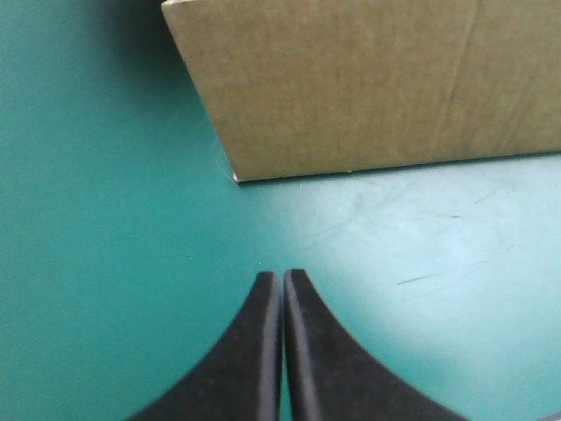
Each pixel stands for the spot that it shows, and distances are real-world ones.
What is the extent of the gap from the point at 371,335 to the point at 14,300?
173 millimetres

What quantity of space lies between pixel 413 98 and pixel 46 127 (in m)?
0.189

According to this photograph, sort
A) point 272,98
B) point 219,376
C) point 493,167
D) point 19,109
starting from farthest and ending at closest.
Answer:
1. point 19,109
2. point 493,167
3. point 272,98
4. point 219,376

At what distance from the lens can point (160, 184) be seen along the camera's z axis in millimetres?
218

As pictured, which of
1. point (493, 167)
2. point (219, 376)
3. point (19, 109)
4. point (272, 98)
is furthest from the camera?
point (19, 109)

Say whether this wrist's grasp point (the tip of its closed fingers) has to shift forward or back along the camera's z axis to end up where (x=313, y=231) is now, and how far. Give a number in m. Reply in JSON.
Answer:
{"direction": "forward", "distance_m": 0.081}

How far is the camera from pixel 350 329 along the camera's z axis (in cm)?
19.0

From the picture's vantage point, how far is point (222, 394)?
6.5 centimetres

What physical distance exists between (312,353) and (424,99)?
11.2 cm

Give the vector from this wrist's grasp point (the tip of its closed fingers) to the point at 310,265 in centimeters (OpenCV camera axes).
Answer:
(1.4, 0.3, 7.8)

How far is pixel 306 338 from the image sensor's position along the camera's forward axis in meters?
0.082

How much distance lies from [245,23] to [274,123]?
4.8cm

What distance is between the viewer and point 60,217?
222 mm

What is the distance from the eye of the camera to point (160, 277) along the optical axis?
0.681ft

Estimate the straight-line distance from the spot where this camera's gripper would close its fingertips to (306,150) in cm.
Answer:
8.2

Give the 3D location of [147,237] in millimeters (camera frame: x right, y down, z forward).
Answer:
(-63, 24, 213)

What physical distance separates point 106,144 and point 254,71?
119 mm

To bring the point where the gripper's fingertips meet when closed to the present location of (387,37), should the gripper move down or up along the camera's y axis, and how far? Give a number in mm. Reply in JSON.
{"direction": "up", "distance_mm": 77}

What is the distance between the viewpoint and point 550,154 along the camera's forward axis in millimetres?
192

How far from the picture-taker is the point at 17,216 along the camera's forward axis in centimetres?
22.6

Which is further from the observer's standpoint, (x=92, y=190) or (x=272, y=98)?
(x=92, y=190)

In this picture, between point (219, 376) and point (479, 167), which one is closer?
point (219, 376)

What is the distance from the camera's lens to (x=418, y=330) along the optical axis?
0.609 ft

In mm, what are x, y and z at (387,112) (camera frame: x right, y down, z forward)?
(41, -29, 164)

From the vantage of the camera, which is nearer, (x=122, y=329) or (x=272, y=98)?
(x=272, y=98)

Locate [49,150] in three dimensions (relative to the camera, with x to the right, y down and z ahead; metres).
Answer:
(-0.120, -0.020, 0.232)

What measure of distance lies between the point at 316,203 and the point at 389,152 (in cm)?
4.1
